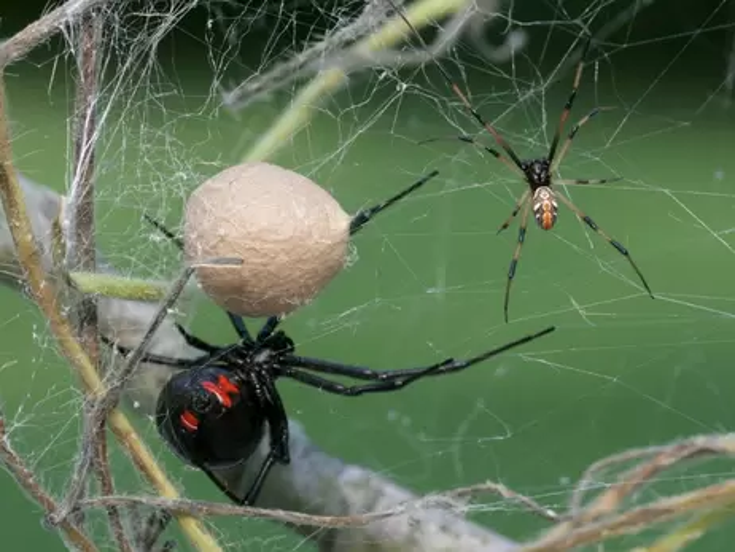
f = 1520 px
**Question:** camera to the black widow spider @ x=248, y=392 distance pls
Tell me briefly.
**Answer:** Depth: 133 mm.

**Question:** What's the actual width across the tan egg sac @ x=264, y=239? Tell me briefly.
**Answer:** It's about 12 mm across.

